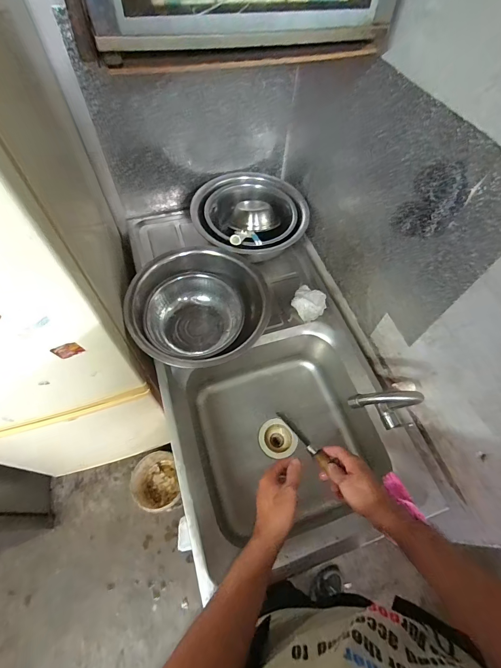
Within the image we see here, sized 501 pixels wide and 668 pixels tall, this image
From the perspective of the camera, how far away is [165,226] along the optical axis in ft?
3.30

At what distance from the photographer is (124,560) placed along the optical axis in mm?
1192

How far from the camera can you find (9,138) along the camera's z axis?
650mm

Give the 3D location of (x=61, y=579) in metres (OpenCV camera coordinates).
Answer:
(-0.710, 0.924, 1.173)

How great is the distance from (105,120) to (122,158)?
9.6 centimetres

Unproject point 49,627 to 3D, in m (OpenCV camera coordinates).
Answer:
(-0.709, 1.038, 1.102)

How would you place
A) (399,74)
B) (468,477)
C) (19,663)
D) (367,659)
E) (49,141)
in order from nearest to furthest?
(367,659) → (399,74) → (468,477) → (49,141) → (19,663)

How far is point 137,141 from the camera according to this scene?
0.84 m

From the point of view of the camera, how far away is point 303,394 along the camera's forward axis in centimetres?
90.9

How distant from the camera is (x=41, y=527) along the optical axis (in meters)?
1.23

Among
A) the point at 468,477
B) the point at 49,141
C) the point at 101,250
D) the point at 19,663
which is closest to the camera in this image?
the point at 468,477

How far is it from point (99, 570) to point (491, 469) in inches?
53.22

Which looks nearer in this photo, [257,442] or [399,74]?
[399,74]

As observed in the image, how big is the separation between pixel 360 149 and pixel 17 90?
712 mm

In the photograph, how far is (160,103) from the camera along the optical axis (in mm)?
784

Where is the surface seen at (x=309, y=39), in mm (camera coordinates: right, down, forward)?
(90, -446, 472)

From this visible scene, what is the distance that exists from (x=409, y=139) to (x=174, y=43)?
401mm

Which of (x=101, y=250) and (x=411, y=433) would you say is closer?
(x=411, y=433)

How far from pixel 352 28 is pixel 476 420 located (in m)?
0.66

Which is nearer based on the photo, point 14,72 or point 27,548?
point 14,72

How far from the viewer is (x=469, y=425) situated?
562 mm

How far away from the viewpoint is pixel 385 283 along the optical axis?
2.292 feet

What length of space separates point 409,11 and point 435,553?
2.522ft
